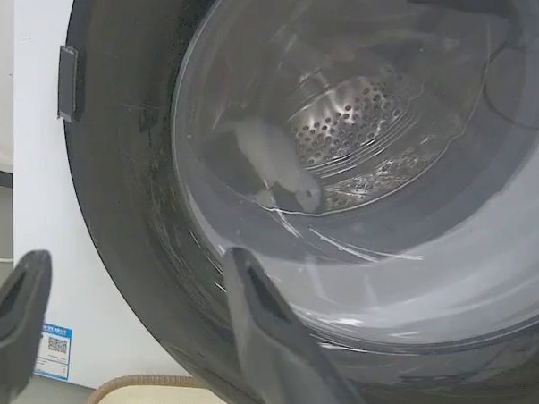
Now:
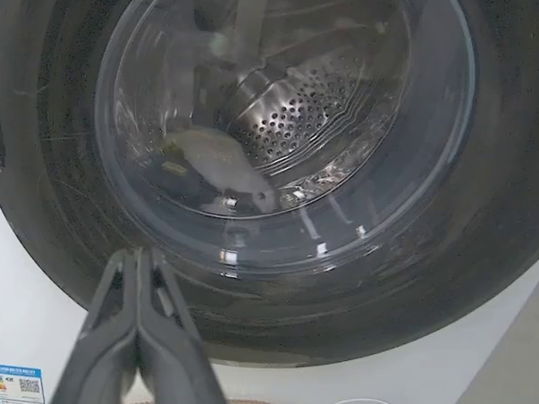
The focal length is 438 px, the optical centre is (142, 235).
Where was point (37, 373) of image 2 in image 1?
[68, 333]
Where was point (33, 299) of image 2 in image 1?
[79, 259]
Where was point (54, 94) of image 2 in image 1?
[143, 56]
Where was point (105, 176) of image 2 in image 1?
[174, 146]
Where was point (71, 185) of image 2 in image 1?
[142, 149]
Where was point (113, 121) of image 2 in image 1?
[192, 92]
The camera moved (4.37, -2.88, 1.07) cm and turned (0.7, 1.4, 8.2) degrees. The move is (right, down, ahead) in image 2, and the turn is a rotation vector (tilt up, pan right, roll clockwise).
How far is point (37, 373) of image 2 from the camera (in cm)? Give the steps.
In image 1: (68, 333)
Lens distortion: small
Without the rotation = (68, 333) rotated by (-0.7, -1.4, -8.2) degrees = (72, 349)
Parallax in x = 72 - 37 = 35 px
Pixels from centre = 72 - 142 = -70 px
Depth = (focal length * move right - pixels from centre * move ahead) / parallax = (438 * 4.37 - (-70) * 1.07) / 35 = (1914.06 - (-74.9)) / 35 = 1988.96 / 35 = 56.8 cm
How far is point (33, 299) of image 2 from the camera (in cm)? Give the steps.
In image 1: (79, 259)
Lens distortion: small
Without the rotation = (79, 259) rotated by (-0.7, -1.4, -8.2) degrees = (72, 274)
Parallax in x = 72 - 33 = 39 px
Pixels from centre = 72 - 142 = -70 px
Depth = (focal length * move right - pixels from centre * move ahead) / parallax = (438 * 4.37 - (-70) * 1.07) / 39 = (1914.06 - (-74.9)) / 39 = 1988.96 / 39 = 51.0 cm
